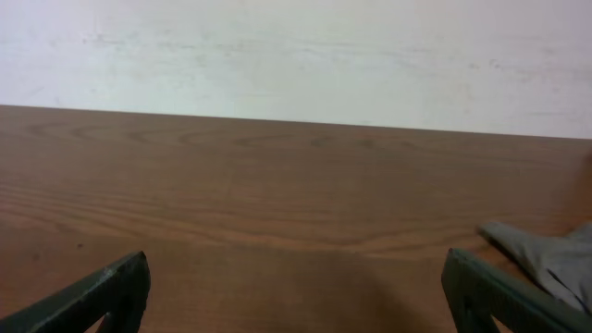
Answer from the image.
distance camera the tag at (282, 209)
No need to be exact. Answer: Not found.
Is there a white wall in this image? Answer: Yes.
